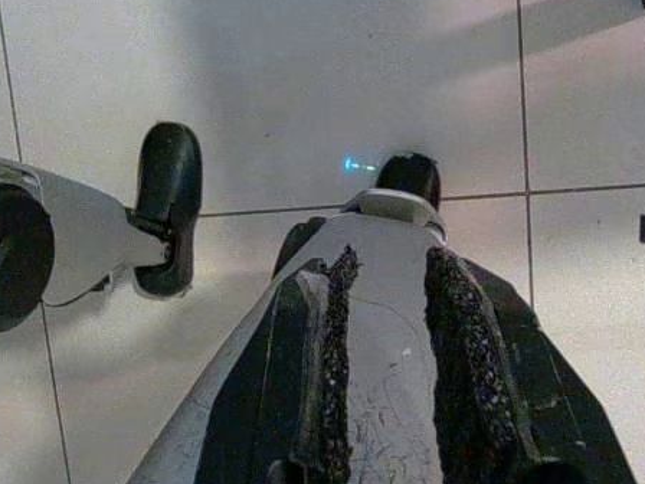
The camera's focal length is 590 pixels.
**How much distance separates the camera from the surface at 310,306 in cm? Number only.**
9

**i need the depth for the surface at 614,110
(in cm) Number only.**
56

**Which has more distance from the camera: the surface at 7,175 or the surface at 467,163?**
surface at 467,163

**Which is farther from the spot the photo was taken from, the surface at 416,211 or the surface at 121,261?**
surface at 121,261

